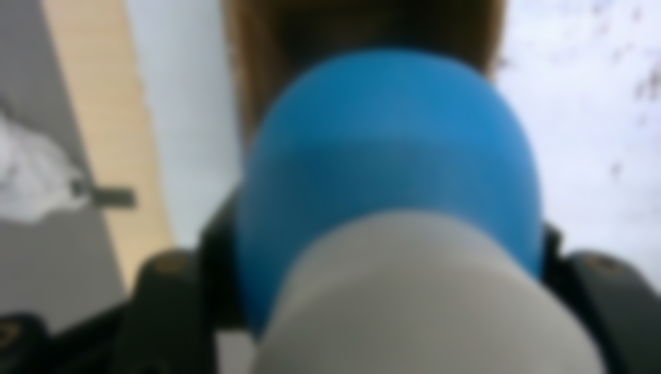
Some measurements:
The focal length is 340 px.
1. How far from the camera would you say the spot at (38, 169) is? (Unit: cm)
The depth is 100.9 centimetres.
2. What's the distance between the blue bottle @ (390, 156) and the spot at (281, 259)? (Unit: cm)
My estimate is 3.6 centimetres.
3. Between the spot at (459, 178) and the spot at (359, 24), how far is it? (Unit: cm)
Close to 22.7 centimetres.
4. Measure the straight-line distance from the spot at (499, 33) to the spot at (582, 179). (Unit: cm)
Around 25.3 centimetres, point to point.
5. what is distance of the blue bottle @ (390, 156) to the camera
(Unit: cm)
7.8 centimetres.
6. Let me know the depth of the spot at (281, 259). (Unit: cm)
8.1 centimetres, roughly.
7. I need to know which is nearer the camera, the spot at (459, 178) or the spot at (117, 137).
The spot at (459, 178) is closest.
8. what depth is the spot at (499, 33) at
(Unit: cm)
12.2 centimetres.
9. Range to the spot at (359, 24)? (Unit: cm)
26.6 centimetres.
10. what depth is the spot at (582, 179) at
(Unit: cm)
Its depth is about 30.5 centimetres.
